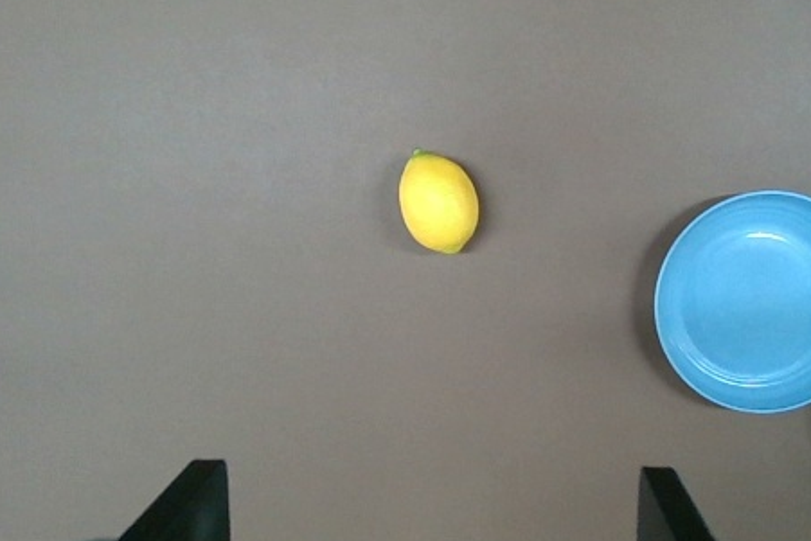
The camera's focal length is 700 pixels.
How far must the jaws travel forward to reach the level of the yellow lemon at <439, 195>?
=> 41.2 cm
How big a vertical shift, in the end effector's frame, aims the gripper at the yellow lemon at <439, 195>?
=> up by 6.1 cm
